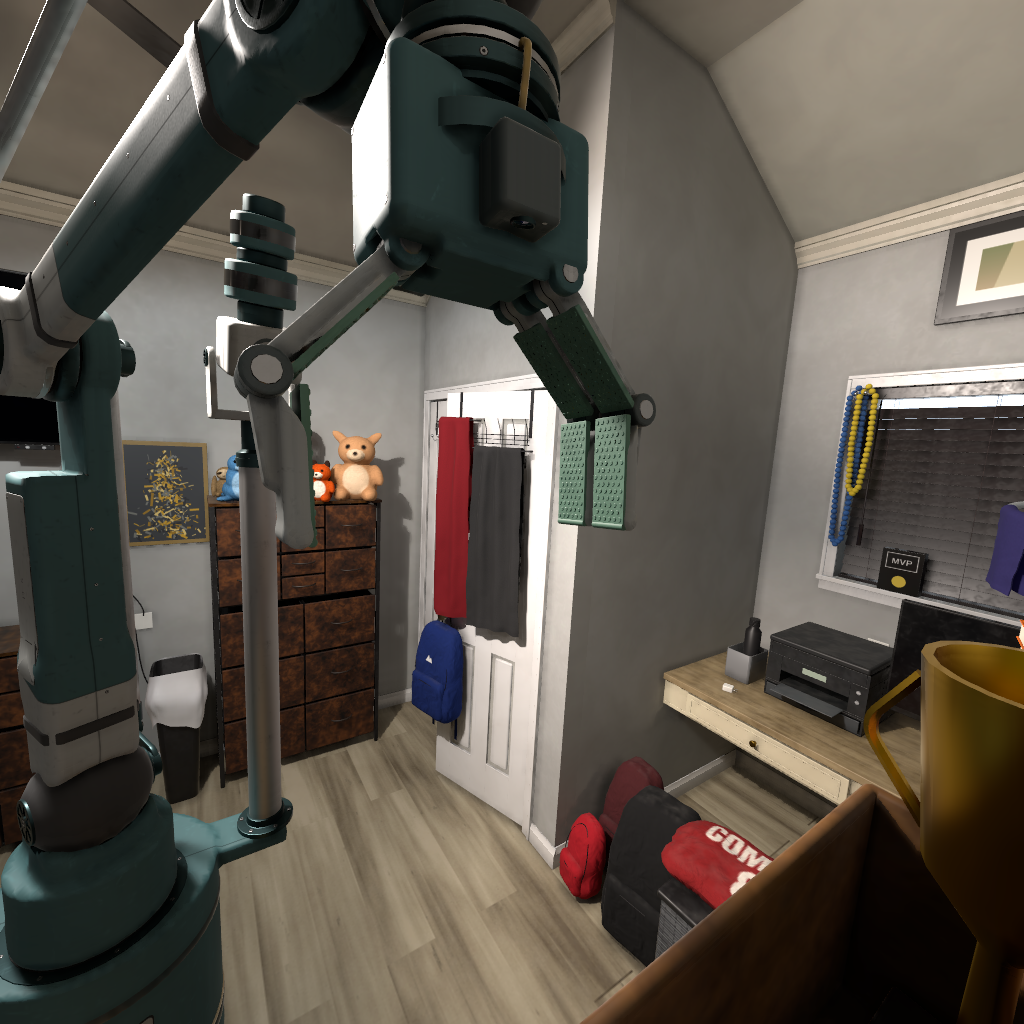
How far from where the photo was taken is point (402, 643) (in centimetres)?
317.6

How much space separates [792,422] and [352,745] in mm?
3025

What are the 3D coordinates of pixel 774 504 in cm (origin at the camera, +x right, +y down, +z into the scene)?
(141.3, -4.0, 254.0)

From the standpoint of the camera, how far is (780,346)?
2.410 metres

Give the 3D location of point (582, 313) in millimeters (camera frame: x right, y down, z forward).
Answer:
(37, -106, 251)

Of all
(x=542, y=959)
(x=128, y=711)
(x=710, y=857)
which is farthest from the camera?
(x=542, y=959)

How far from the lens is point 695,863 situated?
1.425 metres

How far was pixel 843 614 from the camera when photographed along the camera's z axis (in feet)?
7.496

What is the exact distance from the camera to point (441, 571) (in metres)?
2.296

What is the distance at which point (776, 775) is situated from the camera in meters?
2.576

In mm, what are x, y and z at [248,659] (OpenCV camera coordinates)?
(-437, 245, 783)

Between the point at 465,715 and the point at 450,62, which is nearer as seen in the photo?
the point at 450,62

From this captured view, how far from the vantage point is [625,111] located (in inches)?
65.19

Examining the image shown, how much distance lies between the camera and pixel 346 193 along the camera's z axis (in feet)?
7.364

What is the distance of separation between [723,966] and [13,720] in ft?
9.082

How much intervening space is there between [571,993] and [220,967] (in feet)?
4.374

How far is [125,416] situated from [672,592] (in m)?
2.696

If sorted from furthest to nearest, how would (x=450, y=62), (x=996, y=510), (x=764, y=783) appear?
(x=764, y=783) → (x=996, y=510) → (x=450, y=62)

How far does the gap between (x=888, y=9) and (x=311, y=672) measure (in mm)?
3489

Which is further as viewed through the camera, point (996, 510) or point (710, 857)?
point (996, 510)

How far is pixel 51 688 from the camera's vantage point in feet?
1.873

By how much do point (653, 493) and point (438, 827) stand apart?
183.4 centimetres

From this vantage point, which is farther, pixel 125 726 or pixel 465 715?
pixel 465 715
